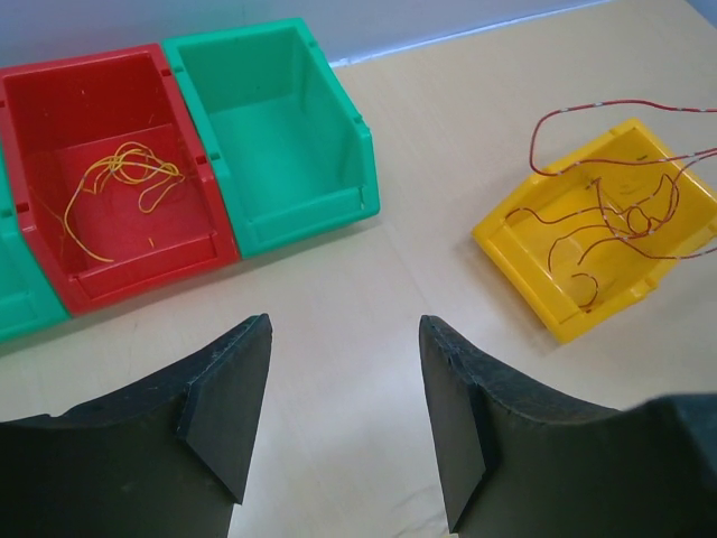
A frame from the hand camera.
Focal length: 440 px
Is the yellow bin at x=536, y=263 leftward or rightward of the gripper? -> Right.
Looking at this photo, what's the depth of the yellow bin? -> 35.3 cm.
